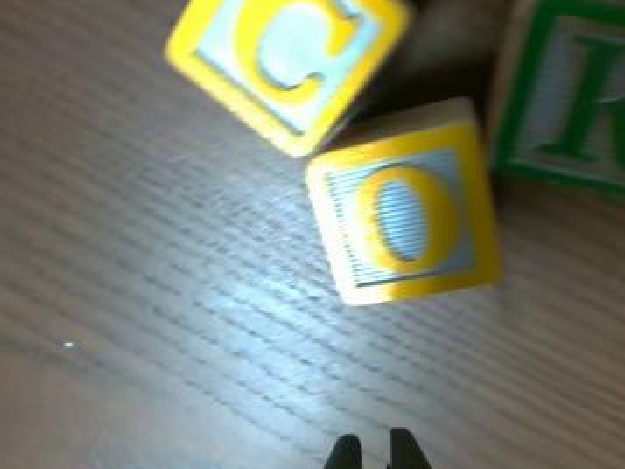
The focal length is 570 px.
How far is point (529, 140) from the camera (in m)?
0.091
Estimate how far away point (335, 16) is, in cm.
8.8
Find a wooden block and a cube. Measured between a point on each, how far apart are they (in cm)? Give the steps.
Wooden block: pixel (401, 198), depth ~ 9.9 cm
Cube: pixel (615, 65), depth ~ 8.5 cm
Offset in the image plane ~ 3.6 cm
Depth offset = 9.9 - 8.5 = 1.4 cm
Distance = sqrt(offset in the image plane**2 + depth offset**2) = sqrt(3.6**2 + 1.4**2) = 3.9 cm
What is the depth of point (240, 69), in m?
0.094
